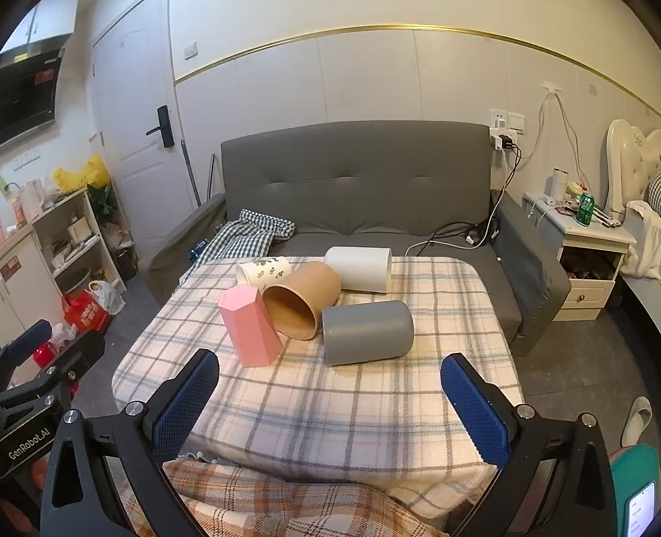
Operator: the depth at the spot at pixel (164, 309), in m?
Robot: 0.443
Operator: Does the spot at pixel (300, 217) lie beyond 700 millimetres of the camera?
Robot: yes
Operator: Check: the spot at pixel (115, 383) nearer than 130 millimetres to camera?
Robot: no
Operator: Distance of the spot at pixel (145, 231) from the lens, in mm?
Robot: 1619
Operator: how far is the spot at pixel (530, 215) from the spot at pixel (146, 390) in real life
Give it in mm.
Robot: 1323
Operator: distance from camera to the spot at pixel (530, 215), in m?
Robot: 0.880
